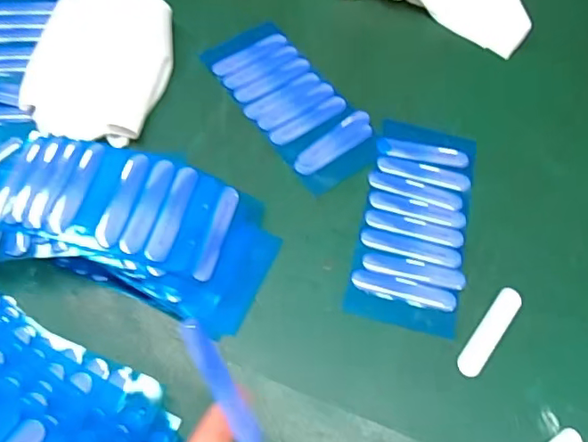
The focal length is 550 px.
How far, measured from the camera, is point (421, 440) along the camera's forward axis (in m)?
0.242

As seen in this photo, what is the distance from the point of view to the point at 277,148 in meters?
0.306

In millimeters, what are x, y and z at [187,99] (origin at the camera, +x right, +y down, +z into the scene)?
(-63, -72, 321)

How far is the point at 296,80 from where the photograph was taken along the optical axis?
0.329m

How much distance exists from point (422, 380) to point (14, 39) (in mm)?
310

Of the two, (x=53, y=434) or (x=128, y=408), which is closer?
(x=53, y=434)

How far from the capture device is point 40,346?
0.229 metres

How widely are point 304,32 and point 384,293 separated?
181mm

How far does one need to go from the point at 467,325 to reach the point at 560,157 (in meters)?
0.122

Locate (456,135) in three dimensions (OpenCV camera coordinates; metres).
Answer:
(0.094, -0.049, 0.315)

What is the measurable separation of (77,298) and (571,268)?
24.8 cm

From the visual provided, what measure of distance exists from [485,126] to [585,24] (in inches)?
40.61

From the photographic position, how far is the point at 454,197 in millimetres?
298

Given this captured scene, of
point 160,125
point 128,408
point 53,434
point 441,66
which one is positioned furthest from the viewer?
point 441,66

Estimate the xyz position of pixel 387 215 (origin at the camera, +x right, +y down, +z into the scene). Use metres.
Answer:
(0.050, -0.003, 0.292)

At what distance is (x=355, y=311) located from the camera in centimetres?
26.6

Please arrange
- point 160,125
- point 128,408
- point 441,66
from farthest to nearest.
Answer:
point 441,66
point 160,125
point 128,408

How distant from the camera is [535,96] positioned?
0.337m

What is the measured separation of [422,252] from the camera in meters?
0.284

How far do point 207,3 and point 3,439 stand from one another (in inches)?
10.95

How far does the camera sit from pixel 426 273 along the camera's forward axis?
27.9cm

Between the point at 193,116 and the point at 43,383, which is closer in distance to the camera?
the point at 43,383
